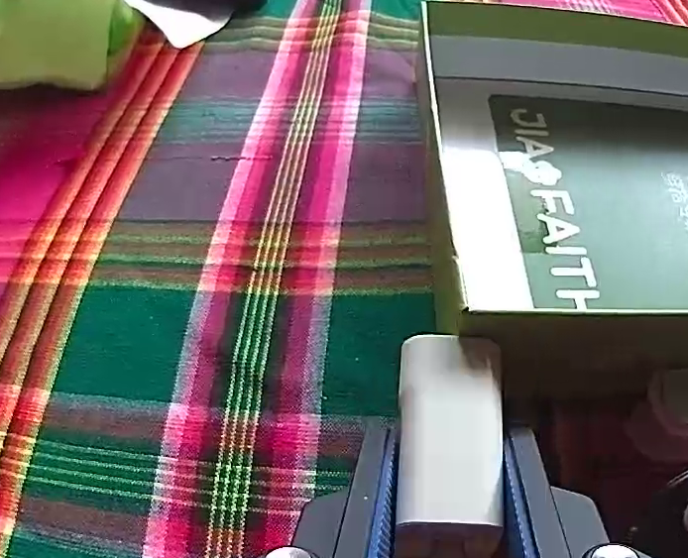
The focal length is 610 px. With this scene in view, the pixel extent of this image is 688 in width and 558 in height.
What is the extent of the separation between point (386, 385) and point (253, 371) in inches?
1.35

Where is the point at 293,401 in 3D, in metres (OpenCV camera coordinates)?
(-0.013, 0.030, 0.150)

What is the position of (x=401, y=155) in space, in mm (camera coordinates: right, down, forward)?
(19, -43, 206)

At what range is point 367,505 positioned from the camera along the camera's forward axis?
0.299ft

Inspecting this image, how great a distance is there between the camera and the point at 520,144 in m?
0.21

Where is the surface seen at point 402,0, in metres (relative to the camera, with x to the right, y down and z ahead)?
(0.026, -0.139, 0.282)

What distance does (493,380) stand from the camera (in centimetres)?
11.4

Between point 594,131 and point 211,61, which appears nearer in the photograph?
point 594,131

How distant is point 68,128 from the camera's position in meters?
0.23

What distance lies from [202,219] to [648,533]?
0.15 m

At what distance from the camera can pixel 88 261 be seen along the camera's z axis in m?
0.18

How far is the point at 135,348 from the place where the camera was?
162 mm

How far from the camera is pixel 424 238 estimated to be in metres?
0.18

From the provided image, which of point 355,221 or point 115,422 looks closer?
point 115,422

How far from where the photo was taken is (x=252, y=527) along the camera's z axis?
0.423ft

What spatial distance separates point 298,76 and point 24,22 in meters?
0.12

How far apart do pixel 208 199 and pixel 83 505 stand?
0.10 metres

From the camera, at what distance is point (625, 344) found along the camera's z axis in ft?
0.41

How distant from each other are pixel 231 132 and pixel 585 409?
15.5cm

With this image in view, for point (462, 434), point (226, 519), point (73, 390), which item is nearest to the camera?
point (462, 434)

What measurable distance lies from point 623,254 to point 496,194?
4.5 cm

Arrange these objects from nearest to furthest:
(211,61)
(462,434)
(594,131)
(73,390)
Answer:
1. (462,434)
2. (73,390)
3. (594,131)
4. (211,61)

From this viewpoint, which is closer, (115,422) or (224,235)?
(115,422)
